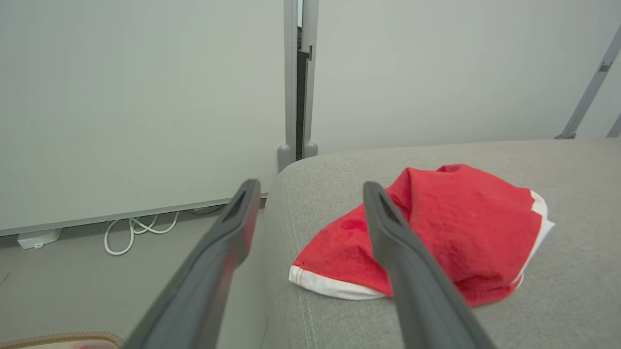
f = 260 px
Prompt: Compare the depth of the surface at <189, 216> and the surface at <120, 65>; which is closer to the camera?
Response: the surface at <120, 65>

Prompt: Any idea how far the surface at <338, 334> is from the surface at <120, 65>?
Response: 64.2 centimetres

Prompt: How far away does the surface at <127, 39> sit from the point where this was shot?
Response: 51.6 centimetres

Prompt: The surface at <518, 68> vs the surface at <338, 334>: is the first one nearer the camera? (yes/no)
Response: no

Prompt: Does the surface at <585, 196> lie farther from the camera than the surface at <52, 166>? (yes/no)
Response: no

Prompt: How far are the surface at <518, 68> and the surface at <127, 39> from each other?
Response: 104.6 centimetres

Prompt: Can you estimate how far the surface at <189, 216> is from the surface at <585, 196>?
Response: 92.9 centimetres

